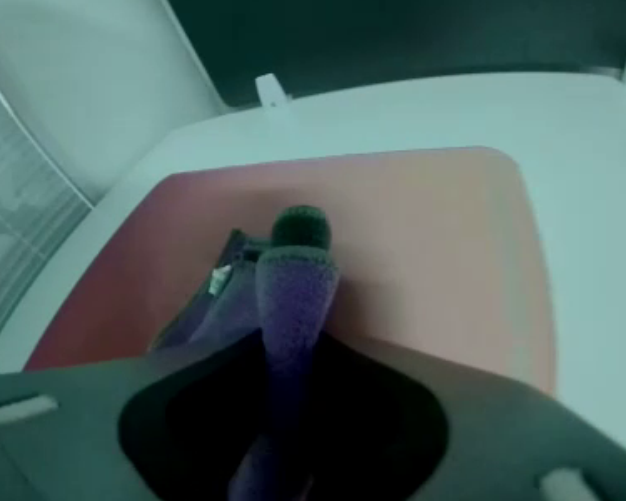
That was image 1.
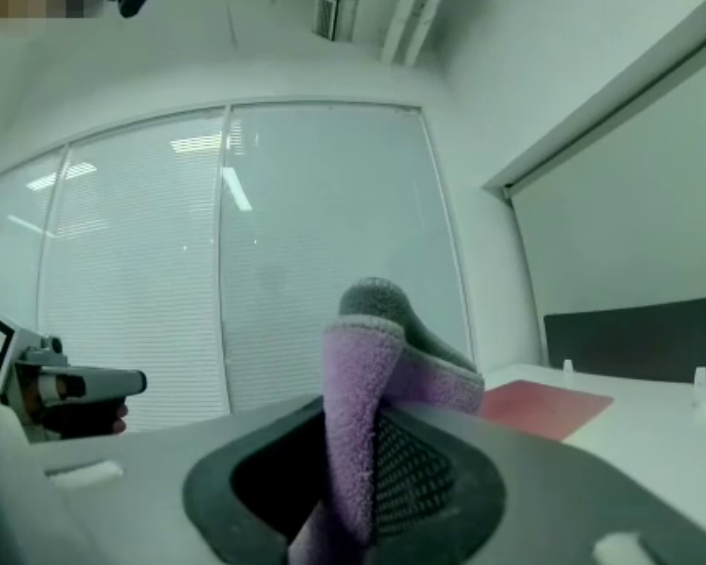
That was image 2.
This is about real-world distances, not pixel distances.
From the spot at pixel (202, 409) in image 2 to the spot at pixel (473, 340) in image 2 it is 1.383 metres.
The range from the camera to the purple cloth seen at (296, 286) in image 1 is 0.090 metres.
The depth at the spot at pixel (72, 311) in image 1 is 0.231 metres.
